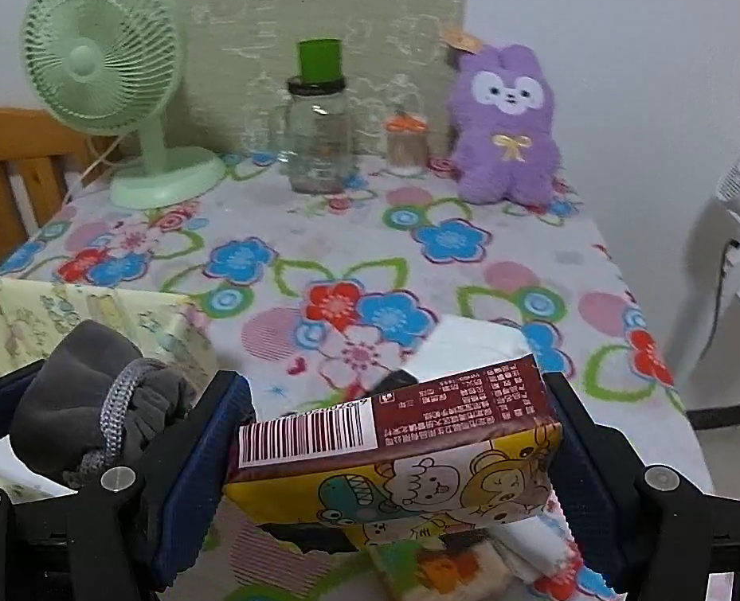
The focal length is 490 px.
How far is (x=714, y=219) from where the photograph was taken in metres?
0.707

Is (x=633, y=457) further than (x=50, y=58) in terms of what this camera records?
No

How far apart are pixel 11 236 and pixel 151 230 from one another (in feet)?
1.901

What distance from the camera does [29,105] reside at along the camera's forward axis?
0.676 meters

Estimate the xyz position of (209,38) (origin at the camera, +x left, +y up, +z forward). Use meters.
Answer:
(0.239, 0.374, 0.613)

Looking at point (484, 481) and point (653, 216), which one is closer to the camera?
point (484, 481)

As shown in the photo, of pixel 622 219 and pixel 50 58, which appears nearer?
pixel 50 58

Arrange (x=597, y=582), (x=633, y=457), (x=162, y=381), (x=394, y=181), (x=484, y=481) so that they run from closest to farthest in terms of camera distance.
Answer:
(x=633, y=457)
(x=484, y=481)
(x=162, y=381)
(x=597, y=582)
(x=394, y=181)

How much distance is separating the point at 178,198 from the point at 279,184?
135 mm

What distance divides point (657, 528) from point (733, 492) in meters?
1.326

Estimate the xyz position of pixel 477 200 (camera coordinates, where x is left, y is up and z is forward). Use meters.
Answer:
(-0.129, 0.119, 0.573)

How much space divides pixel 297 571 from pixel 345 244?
0.337 meters

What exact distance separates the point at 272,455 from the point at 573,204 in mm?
577

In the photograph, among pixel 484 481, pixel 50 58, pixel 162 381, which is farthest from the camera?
pixel 50 58

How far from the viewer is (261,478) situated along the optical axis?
9.7cm

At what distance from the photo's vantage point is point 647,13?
524 mm

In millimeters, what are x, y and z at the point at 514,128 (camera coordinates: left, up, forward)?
(-171, 202, 540)

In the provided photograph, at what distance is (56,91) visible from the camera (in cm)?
44.3

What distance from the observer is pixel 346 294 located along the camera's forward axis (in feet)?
1.446

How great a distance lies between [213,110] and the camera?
682mm

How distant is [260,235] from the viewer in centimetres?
52.5

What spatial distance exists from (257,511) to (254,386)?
258mm

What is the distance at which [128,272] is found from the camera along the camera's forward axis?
1.548 feet
